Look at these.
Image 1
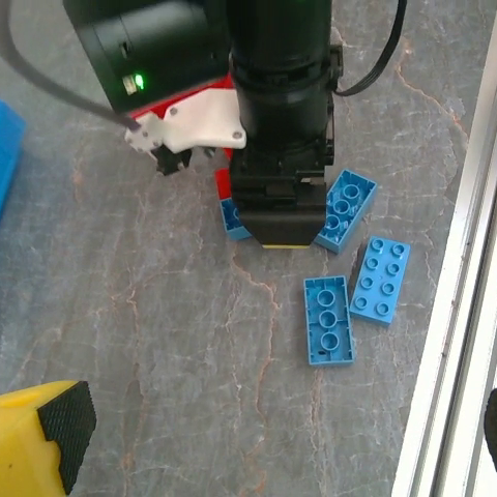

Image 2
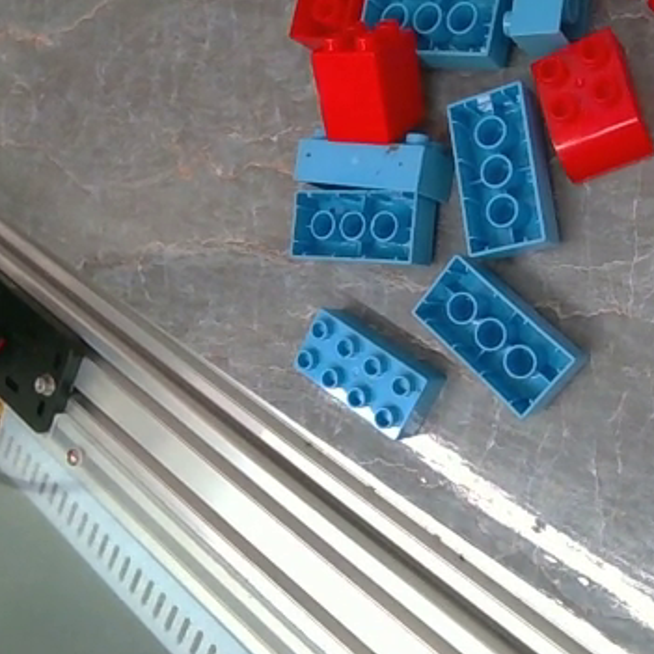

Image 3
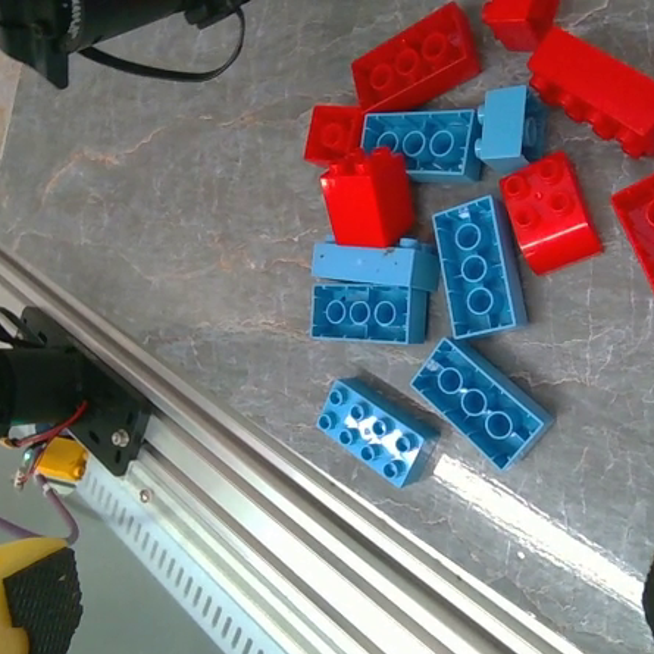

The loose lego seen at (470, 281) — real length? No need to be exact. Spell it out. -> Six centimetres
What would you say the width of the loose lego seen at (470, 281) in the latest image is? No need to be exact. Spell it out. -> Four centimetres
